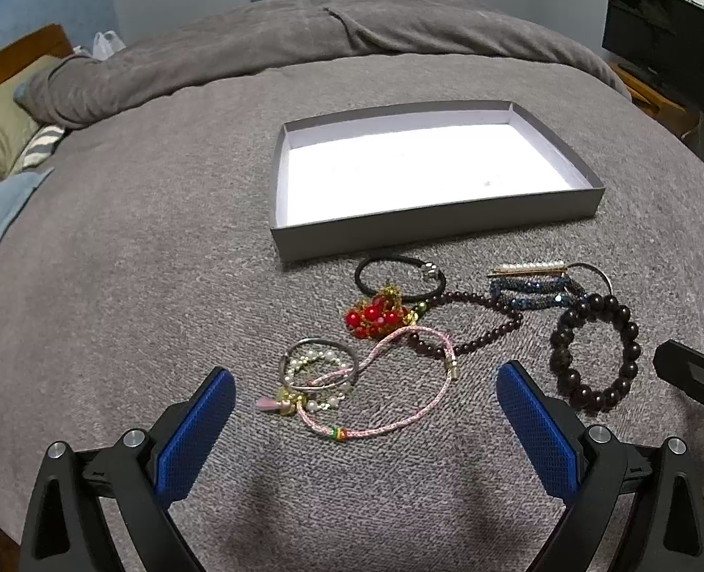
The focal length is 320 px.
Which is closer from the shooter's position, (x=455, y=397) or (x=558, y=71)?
(x=455, y=397)

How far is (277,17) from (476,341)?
0.964 m

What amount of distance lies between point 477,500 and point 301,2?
1.348m

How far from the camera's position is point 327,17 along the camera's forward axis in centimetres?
57.7

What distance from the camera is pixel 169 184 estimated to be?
354mm

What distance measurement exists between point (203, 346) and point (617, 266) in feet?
1.088

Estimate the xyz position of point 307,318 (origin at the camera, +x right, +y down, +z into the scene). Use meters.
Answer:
(-0.030, 0.021, 0.214)

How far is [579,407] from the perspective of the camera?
0.509 feet

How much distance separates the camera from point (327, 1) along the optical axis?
0.811 meters

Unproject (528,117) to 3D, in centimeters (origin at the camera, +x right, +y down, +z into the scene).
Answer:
(21.2, -20.3, 31.1)

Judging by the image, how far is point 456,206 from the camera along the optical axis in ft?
0.705

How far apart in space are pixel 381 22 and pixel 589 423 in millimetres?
808

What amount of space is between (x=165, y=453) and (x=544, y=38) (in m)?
0.981

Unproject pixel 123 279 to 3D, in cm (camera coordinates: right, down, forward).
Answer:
(-22.5, -0.5, 26.1)

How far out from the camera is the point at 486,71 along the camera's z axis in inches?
19.87

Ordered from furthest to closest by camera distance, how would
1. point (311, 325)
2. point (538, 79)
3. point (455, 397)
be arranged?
point (538, 79) → point (311, 325) → point (455, 397)

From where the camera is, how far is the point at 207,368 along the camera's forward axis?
0.196m

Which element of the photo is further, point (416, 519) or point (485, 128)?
point (485, 128)

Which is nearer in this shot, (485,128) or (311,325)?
(311,325)

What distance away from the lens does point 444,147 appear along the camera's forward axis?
324mm

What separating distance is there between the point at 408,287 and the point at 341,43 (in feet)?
2.177

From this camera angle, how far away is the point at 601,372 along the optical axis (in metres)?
0.165

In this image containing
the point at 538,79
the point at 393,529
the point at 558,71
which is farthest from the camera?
the point at 558,71
